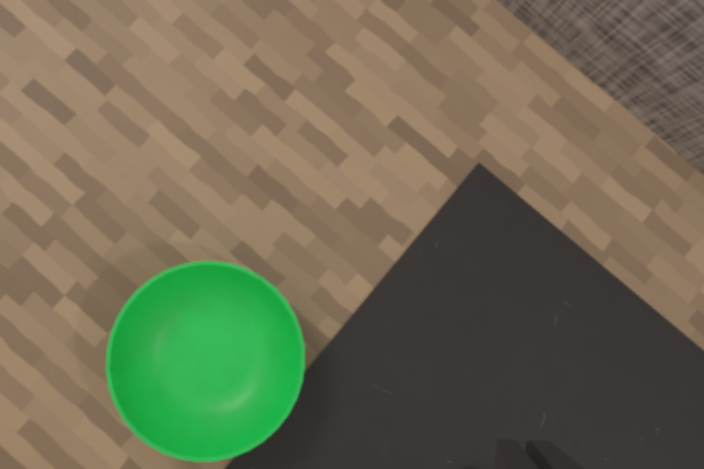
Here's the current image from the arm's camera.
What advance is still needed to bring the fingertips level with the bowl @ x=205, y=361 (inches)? 12 in
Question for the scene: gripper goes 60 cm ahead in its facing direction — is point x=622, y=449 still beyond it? no
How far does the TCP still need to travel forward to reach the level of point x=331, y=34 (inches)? 16 in
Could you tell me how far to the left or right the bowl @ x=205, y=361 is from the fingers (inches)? left: 5 in
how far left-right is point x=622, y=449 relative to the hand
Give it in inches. right: 9 in
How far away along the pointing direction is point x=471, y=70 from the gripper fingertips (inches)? 16 in
